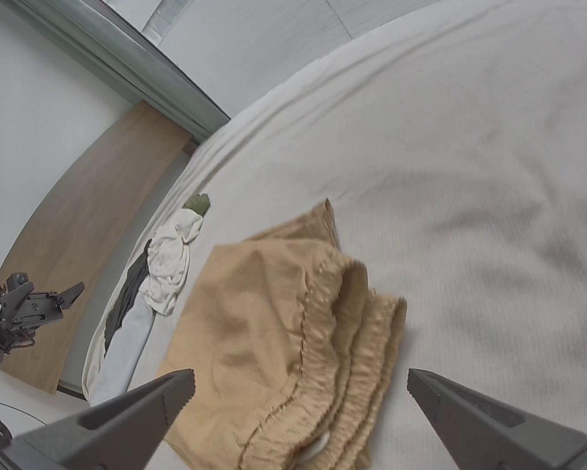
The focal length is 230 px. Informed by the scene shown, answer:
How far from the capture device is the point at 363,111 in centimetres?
33.0

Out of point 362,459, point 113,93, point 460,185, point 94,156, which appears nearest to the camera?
point 362,459

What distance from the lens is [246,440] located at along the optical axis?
0.10m

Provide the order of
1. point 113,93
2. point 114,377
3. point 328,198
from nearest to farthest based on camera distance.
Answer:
1. point 328,198
2. point 114,377
3. point 113,93

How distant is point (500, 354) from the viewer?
8.6 cm

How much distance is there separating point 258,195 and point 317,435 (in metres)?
0.35

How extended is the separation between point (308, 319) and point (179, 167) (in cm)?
141.9

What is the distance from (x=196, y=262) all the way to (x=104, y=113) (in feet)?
4.21

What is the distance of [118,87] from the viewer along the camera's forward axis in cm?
104.6

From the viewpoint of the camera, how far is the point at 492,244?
11.9 cm

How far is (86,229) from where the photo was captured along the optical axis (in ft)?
2.64

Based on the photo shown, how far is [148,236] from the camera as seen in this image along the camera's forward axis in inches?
33.66

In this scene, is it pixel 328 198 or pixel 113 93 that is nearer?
pixel 328 198

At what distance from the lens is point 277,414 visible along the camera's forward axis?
11.6 cm

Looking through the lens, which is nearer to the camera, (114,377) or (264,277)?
(264,277)

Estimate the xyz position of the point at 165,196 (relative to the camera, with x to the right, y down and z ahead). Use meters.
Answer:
(-0.636, -0.199, 1.078)

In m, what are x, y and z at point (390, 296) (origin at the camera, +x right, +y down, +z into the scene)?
(0.058, 0.036, 0.130)

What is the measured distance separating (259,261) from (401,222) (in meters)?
0.13

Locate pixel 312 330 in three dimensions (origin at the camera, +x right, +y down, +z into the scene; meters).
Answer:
(0.011, 0.059, 0.136)

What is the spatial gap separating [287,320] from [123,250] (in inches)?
42.46

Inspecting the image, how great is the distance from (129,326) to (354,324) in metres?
0.53

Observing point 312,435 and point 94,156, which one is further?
point 94,156

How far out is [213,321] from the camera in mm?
227
